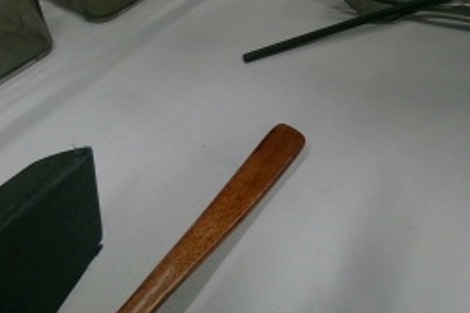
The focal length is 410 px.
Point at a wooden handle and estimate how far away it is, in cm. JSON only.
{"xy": [278, 149], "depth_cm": 17.0}
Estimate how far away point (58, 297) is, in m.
0.076
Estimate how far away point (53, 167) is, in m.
0.076
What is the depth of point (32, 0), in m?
0.185
